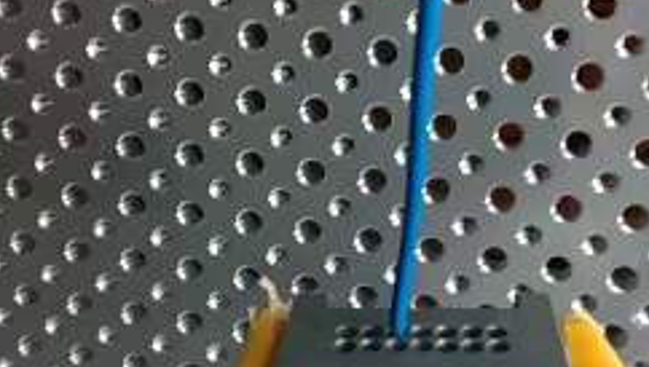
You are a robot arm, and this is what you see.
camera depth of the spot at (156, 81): 26.2 cm
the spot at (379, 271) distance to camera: 25.9 cm
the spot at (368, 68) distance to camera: 24.3 cm
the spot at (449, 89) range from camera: 23.8 cm
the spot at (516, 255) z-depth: 24.6 cm
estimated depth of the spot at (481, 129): 23.9 cm
